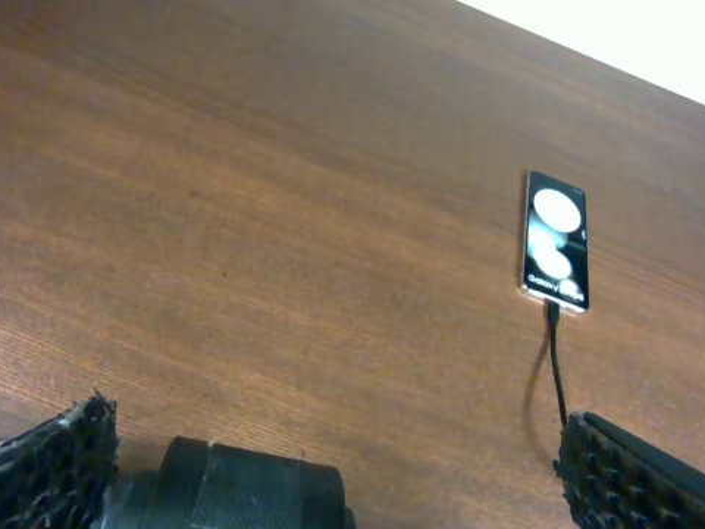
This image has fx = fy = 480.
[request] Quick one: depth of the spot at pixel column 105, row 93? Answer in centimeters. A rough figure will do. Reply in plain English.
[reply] Seen from the camera, the spot at pixel column 105, row 93 lies at a depth of 44cm.
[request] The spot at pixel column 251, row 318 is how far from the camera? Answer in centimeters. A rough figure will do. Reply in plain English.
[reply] The spot at pixel column 251, row 318 sits 37cm from the camera.
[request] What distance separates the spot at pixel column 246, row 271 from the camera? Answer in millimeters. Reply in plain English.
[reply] The distance between the lens and the spot at pixel column 246, row 271 is 386mm.
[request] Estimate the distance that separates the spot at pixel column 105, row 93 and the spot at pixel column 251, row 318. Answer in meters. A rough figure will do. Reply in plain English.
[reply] Straight-line distance, the spot at pixel column 105, row 93 to the spot at pixel column 251, row 318: 0.26m.
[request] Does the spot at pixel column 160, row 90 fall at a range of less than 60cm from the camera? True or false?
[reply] True
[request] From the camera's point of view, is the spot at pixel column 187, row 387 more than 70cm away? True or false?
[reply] False
